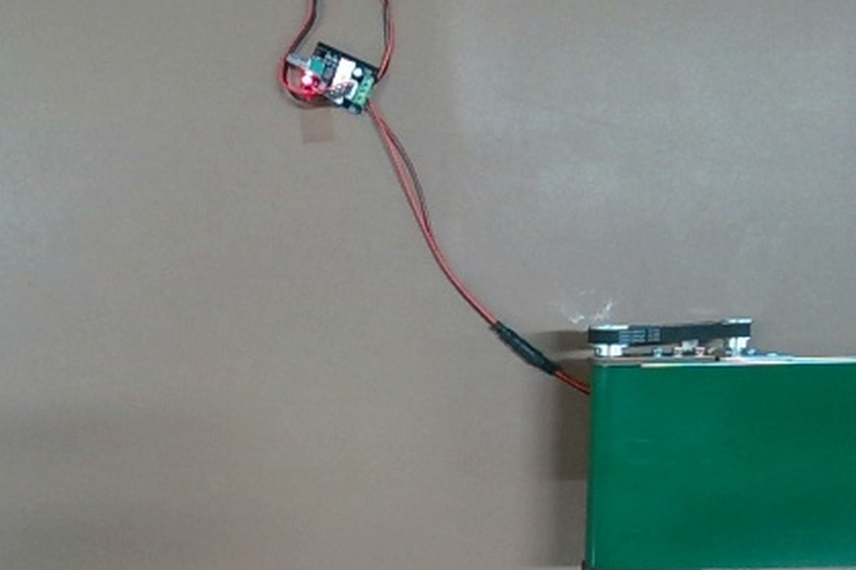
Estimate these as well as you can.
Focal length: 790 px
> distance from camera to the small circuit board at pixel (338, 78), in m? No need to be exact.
0.57 meters
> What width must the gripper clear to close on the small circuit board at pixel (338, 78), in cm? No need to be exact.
3 centimeters
